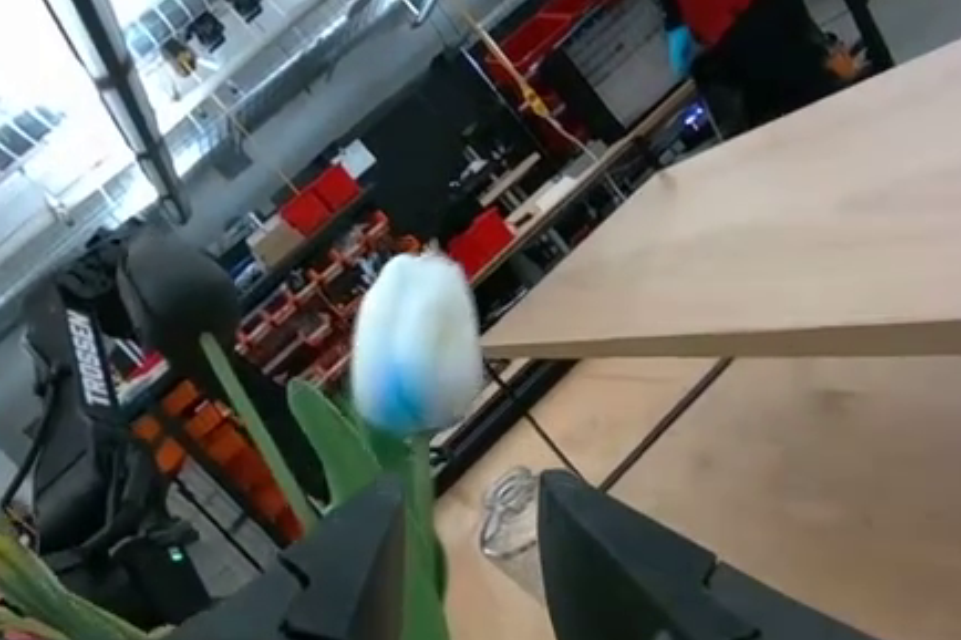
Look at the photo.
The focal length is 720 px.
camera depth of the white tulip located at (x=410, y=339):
6.7 in
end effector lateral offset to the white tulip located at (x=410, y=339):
0.3 in left
